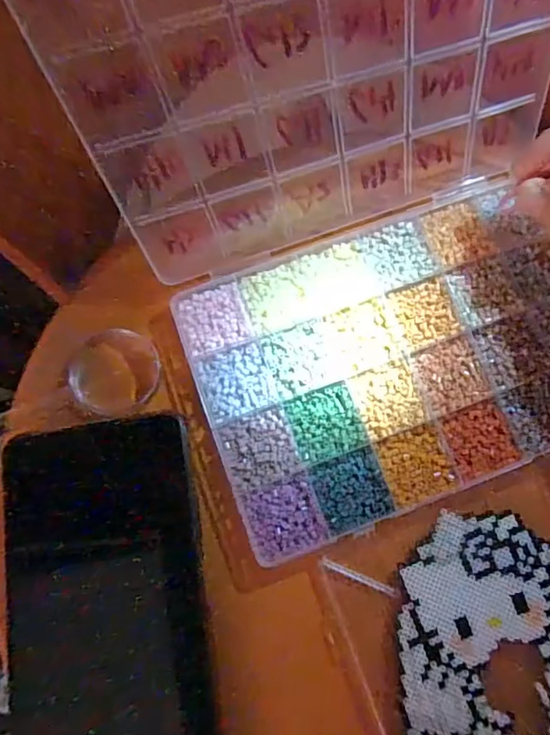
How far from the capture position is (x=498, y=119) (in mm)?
230

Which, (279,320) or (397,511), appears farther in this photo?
(279,320)

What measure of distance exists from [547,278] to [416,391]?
8.8cm

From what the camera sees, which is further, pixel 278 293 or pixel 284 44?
pixel 278 293

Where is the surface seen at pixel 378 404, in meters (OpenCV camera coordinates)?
(0.048, 0.017, 0.234)

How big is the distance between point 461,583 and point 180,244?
194 millimetres

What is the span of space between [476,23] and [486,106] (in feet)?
0.120

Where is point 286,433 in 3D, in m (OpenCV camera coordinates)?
(0.006, 0.030, 0.234)

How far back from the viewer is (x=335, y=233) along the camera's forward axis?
254 mm

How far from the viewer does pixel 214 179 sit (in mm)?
223

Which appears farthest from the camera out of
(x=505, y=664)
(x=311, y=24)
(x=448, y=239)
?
(x=448, y=239)

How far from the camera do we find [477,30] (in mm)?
195

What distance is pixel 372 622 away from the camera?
21.6 cm

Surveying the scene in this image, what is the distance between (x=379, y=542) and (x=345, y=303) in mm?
111

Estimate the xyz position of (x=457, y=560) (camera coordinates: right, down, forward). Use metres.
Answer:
(0.080, 0.084, 0.217)

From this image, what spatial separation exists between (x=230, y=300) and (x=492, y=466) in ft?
0.473

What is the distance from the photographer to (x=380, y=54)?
0.195 m

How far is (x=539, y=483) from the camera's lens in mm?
222

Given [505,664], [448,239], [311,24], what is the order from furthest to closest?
[448,239] > [505,664] > [311,24]

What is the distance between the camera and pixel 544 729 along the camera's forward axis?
197 millimetres

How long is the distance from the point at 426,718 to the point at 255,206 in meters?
0.228

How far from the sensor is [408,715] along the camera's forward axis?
0.203 m

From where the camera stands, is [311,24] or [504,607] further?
[504,607]
